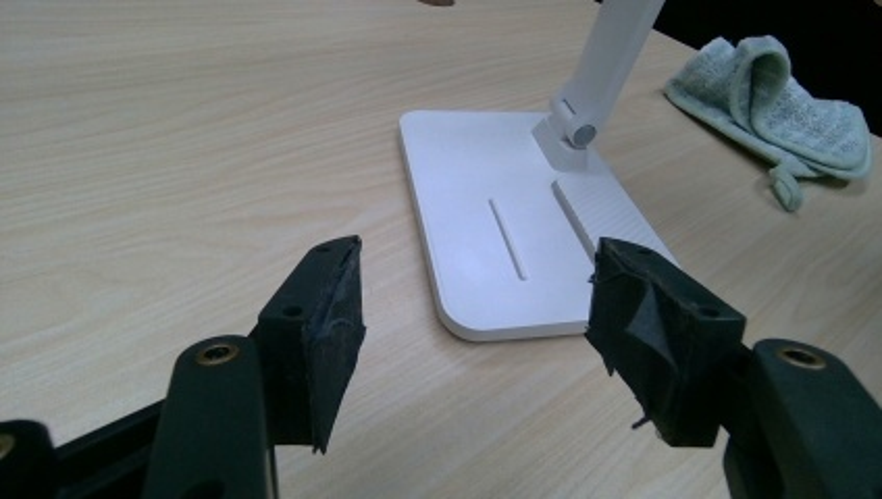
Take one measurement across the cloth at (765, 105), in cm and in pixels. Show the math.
Physical span ~ 14.7 cm
Edge pixels: (703, 47), (841, 177)
Span in pixels = sqrt((841 - 703)**2 + (177 - 47)**2) = 190 px
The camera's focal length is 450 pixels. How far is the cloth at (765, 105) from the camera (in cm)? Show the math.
Depth = focal length * physical span / span in pixels = 450 * 14.7 / 190 = 34.8 cm
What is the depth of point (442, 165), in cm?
25.9
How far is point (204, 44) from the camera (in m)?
0.337
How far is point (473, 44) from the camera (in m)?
0.424
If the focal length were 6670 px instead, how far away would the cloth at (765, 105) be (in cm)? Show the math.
Depth = focal length * physical span / span in pixels = 6670 * 14.7 / 190 = 516.0 cm
